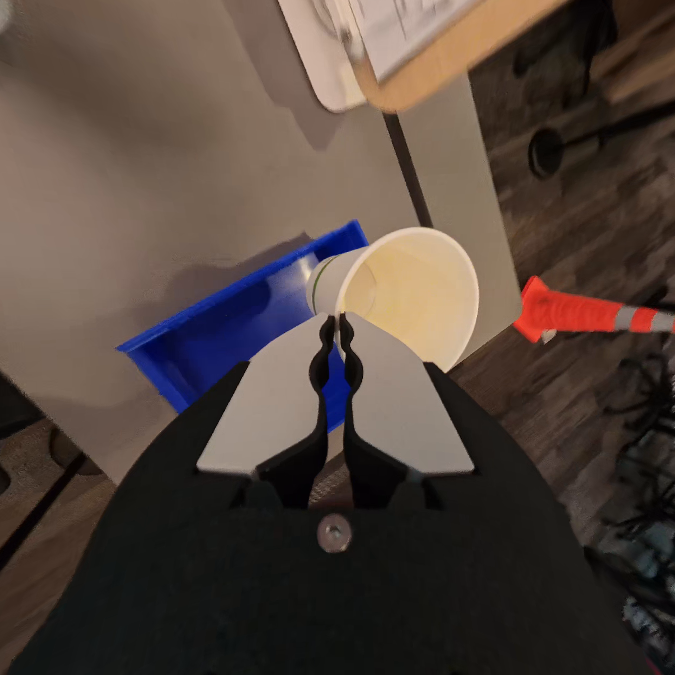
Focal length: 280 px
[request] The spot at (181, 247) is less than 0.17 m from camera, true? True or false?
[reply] False
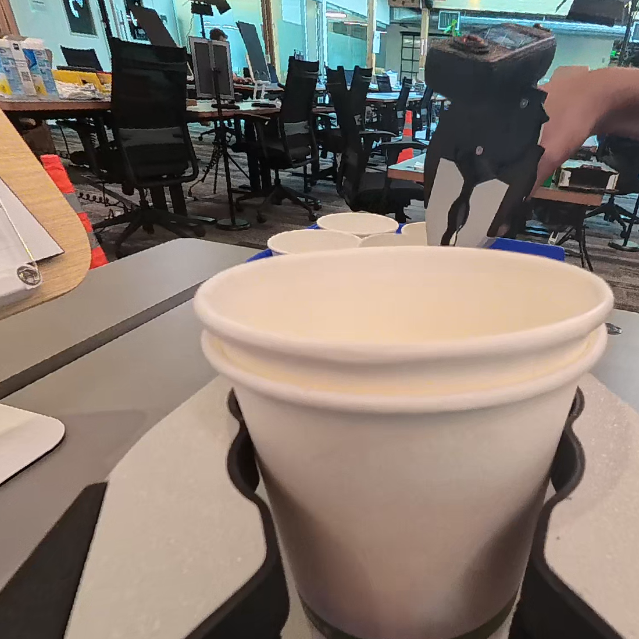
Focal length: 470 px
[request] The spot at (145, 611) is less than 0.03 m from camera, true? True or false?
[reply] False
